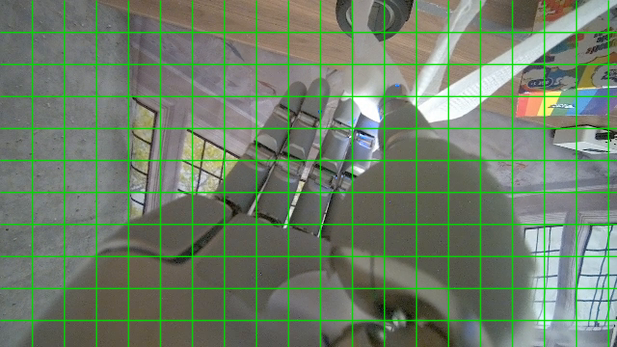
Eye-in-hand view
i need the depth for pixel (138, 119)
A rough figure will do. 54 centimeters
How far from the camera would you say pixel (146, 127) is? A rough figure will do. 54 centimeters
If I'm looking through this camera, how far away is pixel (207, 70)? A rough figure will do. 54 centimeters
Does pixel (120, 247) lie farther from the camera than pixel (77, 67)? no
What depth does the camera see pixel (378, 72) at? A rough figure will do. 11 centimeters
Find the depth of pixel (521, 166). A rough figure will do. 67 centimeters
